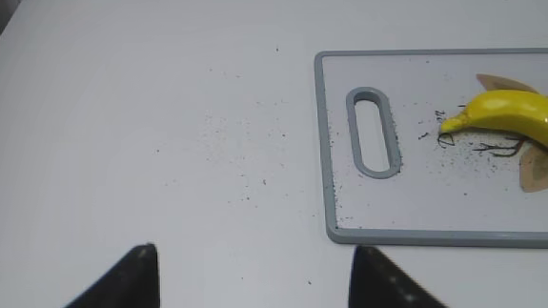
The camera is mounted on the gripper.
Forward distance along the approach axis, fingertips to the banana at x=513, y=111 (cm)?
=> 29.0 cm
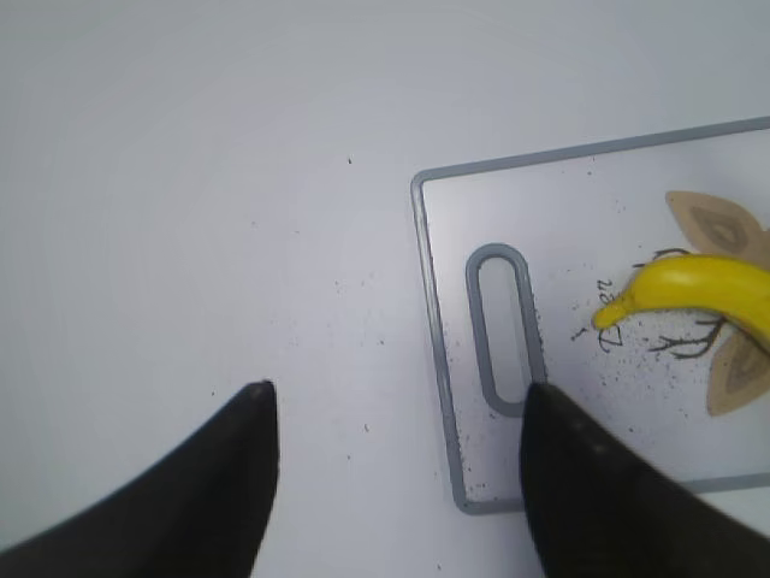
Forward distance along the approach axis, fingertips to the banana at x=726, y=285 (cm)?
=> 20.9 cm
